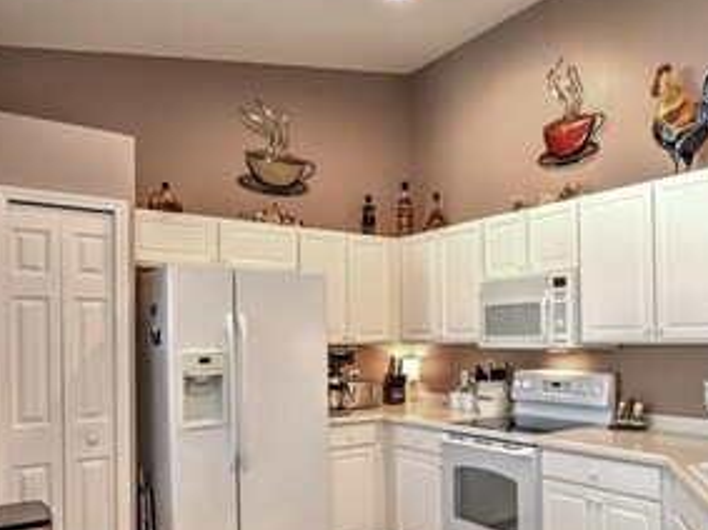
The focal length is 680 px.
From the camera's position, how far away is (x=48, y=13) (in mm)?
4279

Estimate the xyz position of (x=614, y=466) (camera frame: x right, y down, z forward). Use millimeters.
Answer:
(1126, 873, 2703)

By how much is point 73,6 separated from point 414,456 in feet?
10.2

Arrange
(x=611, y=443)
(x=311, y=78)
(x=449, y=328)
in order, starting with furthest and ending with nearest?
(x=311, y=78) > (x=449, y=328) > (x=611, y=443)

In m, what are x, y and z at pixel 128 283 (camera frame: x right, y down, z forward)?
(-1.13, 0.12, 3.93)

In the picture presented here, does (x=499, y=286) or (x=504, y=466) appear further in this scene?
(x=499, y=286)

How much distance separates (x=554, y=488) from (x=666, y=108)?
75.3 inches

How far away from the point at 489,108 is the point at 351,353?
1974 millimetres

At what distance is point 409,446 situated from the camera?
13.5ft

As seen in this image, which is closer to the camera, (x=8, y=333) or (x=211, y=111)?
(x=8, y=333)

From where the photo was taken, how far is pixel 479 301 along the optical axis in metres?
4.08

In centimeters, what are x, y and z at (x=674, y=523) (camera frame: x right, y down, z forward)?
(125, 101, 237)

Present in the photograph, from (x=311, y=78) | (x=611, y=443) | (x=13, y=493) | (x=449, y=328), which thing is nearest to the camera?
(x=611, y=443)

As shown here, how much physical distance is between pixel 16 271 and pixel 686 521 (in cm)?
325

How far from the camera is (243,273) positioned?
3.92m

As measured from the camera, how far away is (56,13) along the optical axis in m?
4.28

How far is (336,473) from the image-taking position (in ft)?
13.7

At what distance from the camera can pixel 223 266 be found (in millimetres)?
4245

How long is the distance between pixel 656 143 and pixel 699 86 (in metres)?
0.34

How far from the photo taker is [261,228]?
14.9 ft

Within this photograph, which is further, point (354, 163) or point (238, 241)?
point (354, 163)

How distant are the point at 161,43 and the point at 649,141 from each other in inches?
120

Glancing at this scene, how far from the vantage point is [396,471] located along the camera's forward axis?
4.22 m
